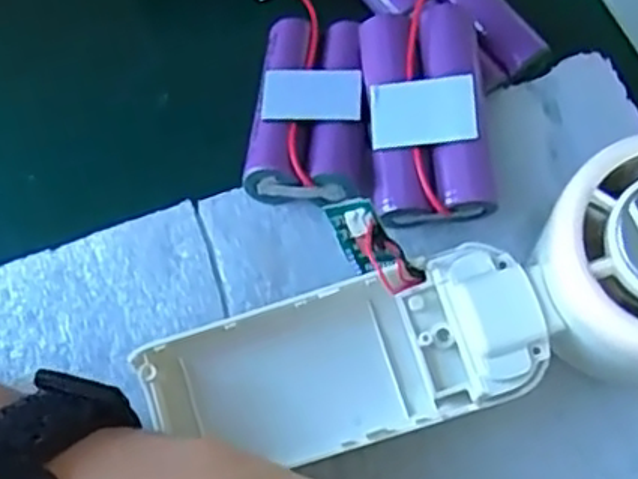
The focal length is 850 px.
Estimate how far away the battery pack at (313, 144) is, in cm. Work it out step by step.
Endpoints: (301, 18), (301, 200)
True size ≈ 5.8 cm
Size in pixels = 200 - 18 = 182 px
Depth = focal length · true size / size in pixels = 850 · 5.8 / 182 = 27.1 cm
